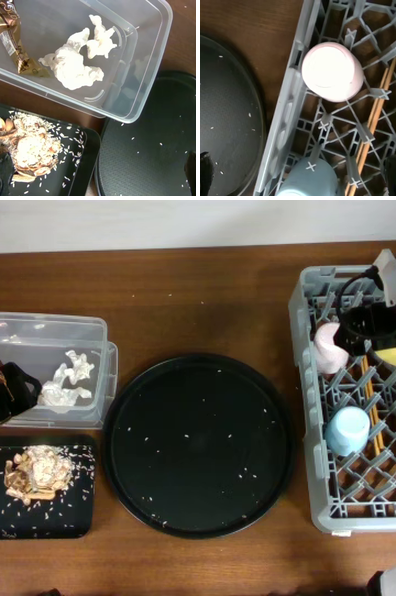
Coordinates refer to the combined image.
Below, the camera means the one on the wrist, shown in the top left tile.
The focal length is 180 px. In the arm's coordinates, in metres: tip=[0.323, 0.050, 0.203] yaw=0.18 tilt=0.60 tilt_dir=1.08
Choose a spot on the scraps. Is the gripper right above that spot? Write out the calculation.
Scraps: pixel (24, 150)
Going straight down, the gripper lands at: (49, 118)
Offset right in the picture ≈ -0.038 m
Offset up in the picture ≈ -0.046 m
Picture right, in the arm's axes = (cos(yaw), sin(yaw)) = (cos(0.18), sin(0.18)) = (0.984, 0.179)
Picture up, in the arm's axes = (-sin(yaw), cos(yaw)) = (-0.179, 0.984)
Move = offset right × picture right + offset up × picture up = -0.038 × (0.984, 0.179) + (-0.046) × (-0.179, 0.984) = (-0.029, -0.052) m
Target = tip + move = (0.323, 0.050) + (-0.029, -0.052) = (0.294, -0.002) m
Length of the move = √((-0.029)² + (-0.052)²) = 0.060 m
Lined up (within 0.02 m)? 0.060 ≥ 0.02, so no
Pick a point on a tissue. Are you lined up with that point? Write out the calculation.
Tissue: pixel (75, 59)
Going straight down, the gripper lands at: (49, 118)
Offset right in the picture ≈ 0.030 m
Offset up in the picture ≈ 0.089 m
Picture right, in the arm's axes = (cos(yaw), sin(yaw)) = (cos(0.18), sin(0.18)) = (0.984, 0.179)
Picture up, in the arm's axes = (-sin(yaw), cos(yaw)) = (-0.179, 0.984)
Move = offset right × picture right + offset up × picture up = 0.030 × (0.984, 0.179) + 0.089 × (-0.179, 0.984) = (0.014, 0.093) m
Target = tip + move = (0.323, 0.050) + (0.014, 0.093) = (0.337, 0.143) m
Length of the move = √(0.014² + 0.093²) = 0.094 m
Lined up (within 0.02 m)? 0.094 ≥ 0.02, so no
